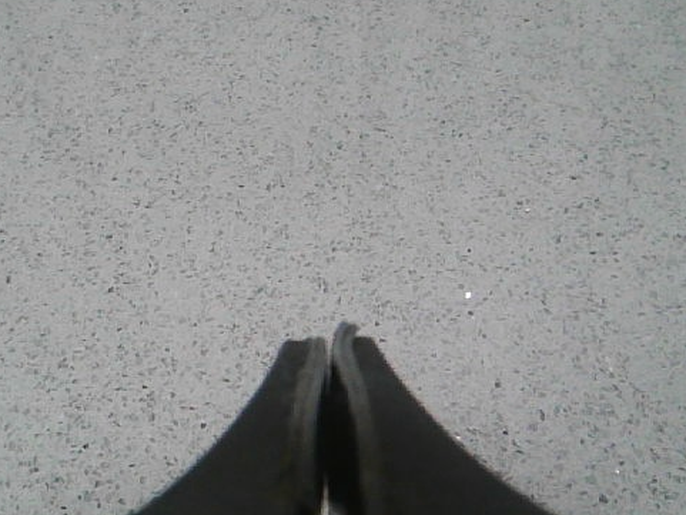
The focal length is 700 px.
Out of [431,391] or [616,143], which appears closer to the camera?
[431,391]

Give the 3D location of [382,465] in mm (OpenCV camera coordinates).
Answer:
(4, 23, 79)

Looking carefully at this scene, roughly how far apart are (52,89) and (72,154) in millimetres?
53

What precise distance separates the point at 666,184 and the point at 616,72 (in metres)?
0.079

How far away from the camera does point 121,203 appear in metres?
0.343

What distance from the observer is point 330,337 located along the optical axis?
0.303 metres

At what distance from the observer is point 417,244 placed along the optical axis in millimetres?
327

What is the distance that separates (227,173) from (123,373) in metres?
0.112

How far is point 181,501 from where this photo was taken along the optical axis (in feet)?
0.236

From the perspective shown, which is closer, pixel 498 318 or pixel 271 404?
pixel 271 404

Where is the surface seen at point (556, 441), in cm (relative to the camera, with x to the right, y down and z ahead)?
(8.3, 7.1, 27.8)

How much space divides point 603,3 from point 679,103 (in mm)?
86

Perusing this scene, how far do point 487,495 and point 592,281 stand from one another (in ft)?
0.852

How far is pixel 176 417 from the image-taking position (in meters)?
0.285

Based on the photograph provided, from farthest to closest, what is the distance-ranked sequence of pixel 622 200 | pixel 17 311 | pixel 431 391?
pixel 622 200 → pixel 17 311 → pixel 431 391

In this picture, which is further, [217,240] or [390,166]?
[390,166]

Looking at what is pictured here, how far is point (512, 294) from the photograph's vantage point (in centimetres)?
31.2

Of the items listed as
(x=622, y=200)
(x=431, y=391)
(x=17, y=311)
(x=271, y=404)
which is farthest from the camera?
(x=622, y=200)

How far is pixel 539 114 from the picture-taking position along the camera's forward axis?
0.369 metres

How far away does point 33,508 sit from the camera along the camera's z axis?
267 millimetres

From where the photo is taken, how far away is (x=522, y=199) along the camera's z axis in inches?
13.38

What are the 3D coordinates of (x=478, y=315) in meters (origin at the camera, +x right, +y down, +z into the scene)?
(0.059, 0.025, 0.307)
